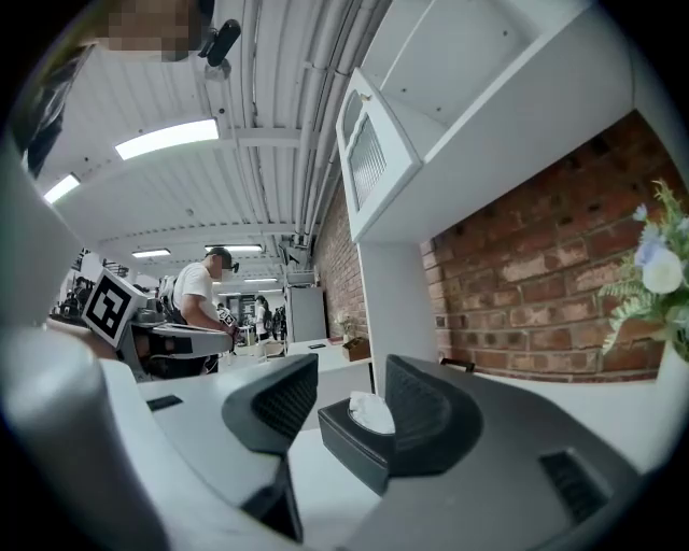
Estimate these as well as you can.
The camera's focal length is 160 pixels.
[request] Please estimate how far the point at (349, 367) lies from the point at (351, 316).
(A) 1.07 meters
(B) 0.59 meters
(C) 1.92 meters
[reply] B
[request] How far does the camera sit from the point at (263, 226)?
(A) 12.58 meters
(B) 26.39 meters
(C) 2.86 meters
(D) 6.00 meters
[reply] C
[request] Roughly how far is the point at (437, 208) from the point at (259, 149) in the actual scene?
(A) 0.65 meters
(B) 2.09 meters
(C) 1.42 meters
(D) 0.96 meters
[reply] B
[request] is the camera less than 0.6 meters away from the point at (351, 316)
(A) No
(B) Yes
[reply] A
